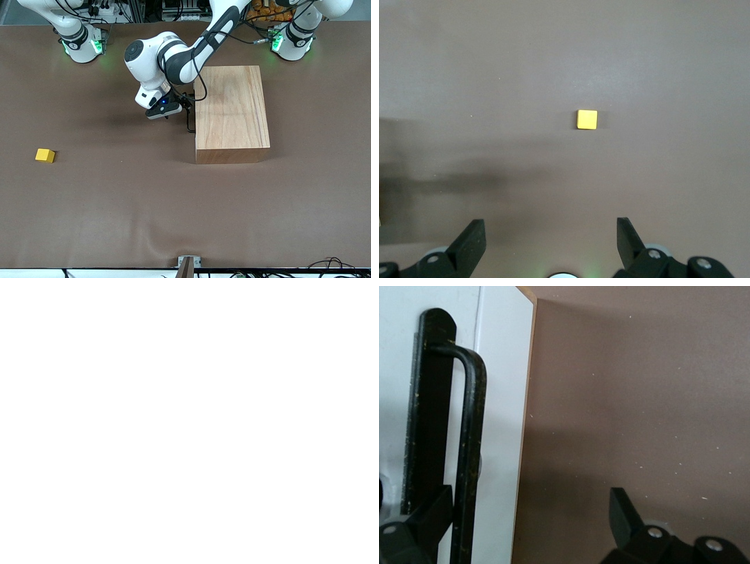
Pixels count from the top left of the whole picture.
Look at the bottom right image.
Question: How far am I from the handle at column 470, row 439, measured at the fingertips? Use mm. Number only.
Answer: 56

